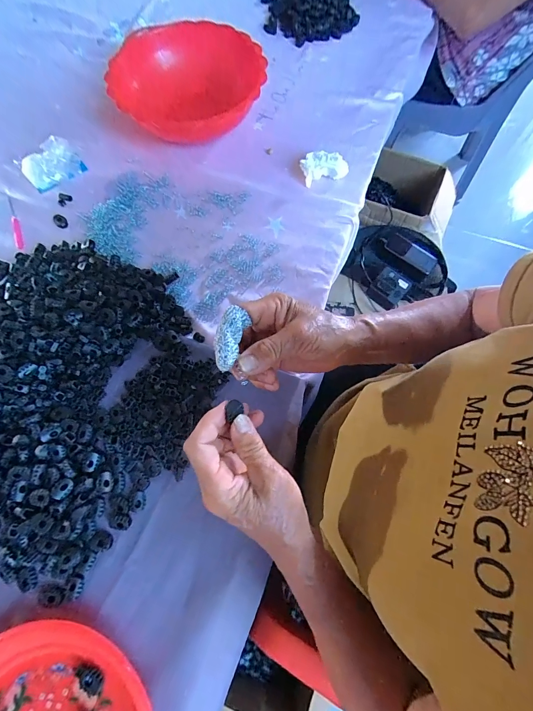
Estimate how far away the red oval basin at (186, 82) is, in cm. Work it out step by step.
Opposite edges: (104, 80), (266, 80)
True span ≈ 26.6 cm
Apparent span = 266 - 104 = 162 px
Focal length ≈ 320 px
Distance from the camera = focal length * true span / apparent span = 320 * 26.6 / 162 = 52.5 cm
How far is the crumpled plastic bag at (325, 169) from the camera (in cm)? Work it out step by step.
Opposite edges: (302, 172), (345, 161)
True span ≈ 7.2 cm
Apparent span = sqrt((345 - 302)^2 + (172 - 161)^2) = 44 px
Distance from the camera = focal length * true span / apparent span = 320 * 7.2 / 44 = 52.4 cm
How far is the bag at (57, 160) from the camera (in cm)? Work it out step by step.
Opposite edges: (31, 184), (73, 149)
True span ≈ 8.5 cm
Apparent span = sqrt((73 - 31)^2 + (184 - 149)^2) = 55 px
Distance from the camera = focal length * true span / apparent span = 320 * 8.5 / 55 = 49.5 cm
